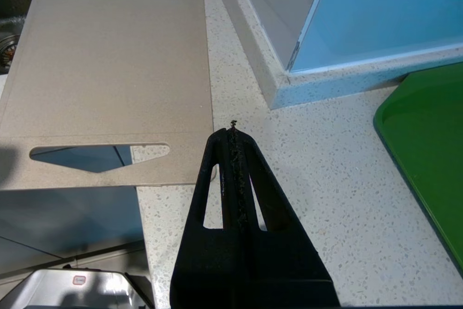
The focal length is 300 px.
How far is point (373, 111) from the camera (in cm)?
36.6
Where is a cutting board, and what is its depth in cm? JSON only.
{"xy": [109, 70], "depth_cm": 37.4}
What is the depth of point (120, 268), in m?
1.086
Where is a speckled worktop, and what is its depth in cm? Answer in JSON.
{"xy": [311, 180], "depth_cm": 32.2}
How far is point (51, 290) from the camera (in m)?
0.827
